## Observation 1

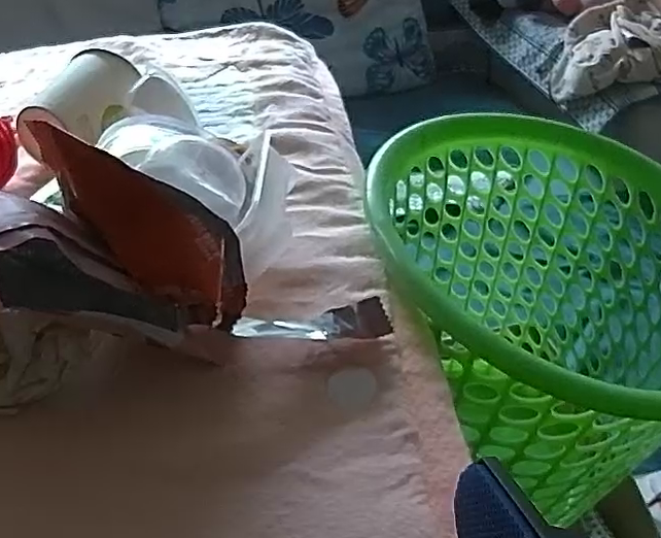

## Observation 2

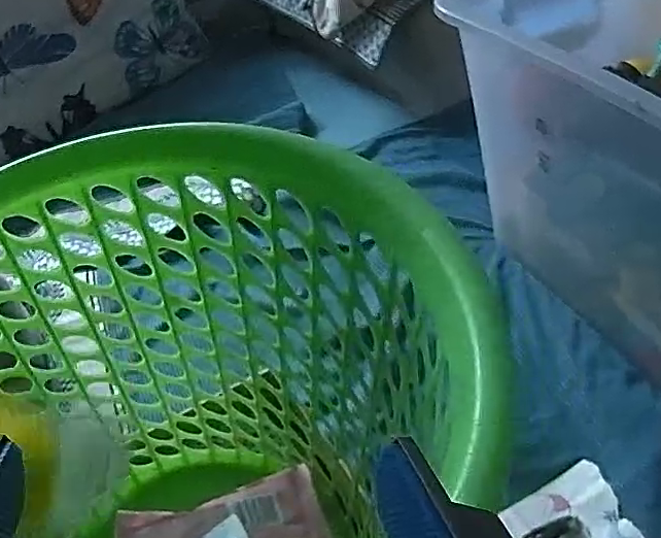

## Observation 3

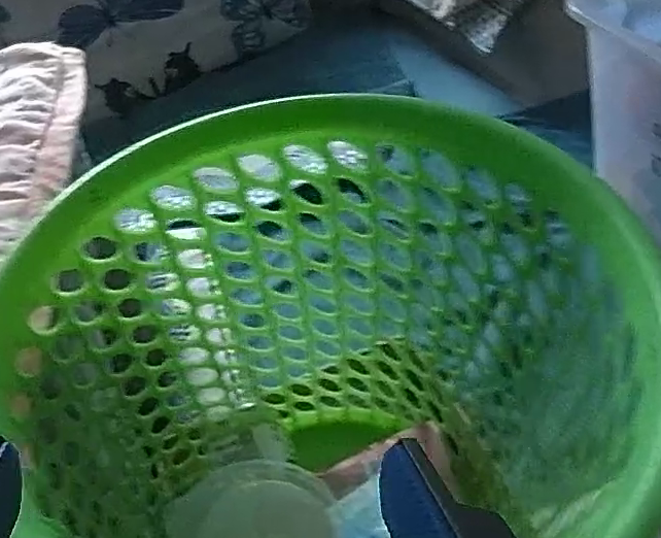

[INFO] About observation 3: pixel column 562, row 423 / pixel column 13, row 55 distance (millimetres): 521
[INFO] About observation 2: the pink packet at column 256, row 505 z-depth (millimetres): 371
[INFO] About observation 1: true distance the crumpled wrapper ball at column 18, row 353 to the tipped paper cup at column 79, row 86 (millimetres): 253
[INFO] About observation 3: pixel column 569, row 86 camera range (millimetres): 845
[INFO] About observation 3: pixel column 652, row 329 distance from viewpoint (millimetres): 208
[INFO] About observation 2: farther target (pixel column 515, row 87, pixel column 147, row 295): pixel column 515, row 87
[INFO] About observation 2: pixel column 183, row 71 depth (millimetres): 1171
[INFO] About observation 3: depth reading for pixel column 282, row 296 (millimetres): 375
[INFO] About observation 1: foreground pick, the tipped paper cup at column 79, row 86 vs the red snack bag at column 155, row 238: red snack bag
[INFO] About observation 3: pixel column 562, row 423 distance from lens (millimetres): 281
